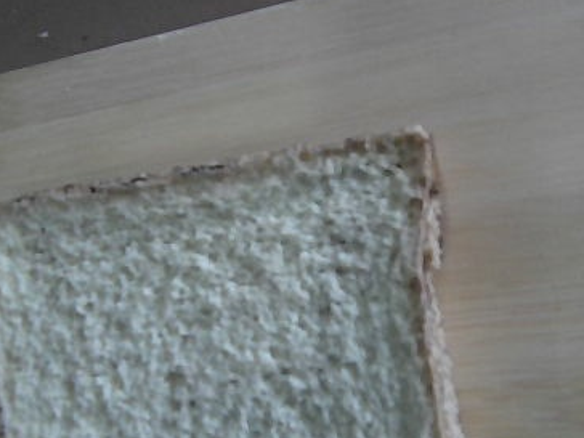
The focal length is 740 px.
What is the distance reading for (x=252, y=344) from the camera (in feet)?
0.47

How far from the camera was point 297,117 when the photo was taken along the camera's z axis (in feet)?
0.58

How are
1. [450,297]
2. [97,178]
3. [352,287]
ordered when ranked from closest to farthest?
[352,287]
[450,297]
[97,178]

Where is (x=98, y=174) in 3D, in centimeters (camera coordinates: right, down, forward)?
(-4.9, -1.1, 19.6)

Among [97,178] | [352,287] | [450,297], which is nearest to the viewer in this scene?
[352,287]

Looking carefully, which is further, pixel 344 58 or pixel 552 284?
pixel 344 58

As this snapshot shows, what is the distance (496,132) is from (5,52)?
0.482 feet

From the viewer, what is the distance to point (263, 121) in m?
0.18

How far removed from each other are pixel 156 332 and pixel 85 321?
15 mm

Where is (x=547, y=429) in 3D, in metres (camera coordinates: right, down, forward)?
(0.054, 0.045, 0.153)

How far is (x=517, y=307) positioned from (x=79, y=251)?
92 millimetres

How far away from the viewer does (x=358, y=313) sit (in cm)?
13.9

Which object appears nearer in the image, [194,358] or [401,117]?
[194,358]

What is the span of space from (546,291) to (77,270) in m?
0.10

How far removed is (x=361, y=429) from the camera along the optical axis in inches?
5.41

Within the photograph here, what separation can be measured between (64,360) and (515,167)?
0.333 ft

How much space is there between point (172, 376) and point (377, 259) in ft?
0.15

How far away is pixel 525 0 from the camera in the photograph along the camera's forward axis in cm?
16.0

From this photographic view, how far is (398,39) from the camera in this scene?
170mm

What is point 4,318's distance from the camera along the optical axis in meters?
0.15

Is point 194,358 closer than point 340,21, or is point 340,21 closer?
point 194,358

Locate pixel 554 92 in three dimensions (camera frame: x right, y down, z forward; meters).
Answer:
(0.056, -0.027, 0.156)

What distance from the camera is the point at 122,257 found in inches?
5.89
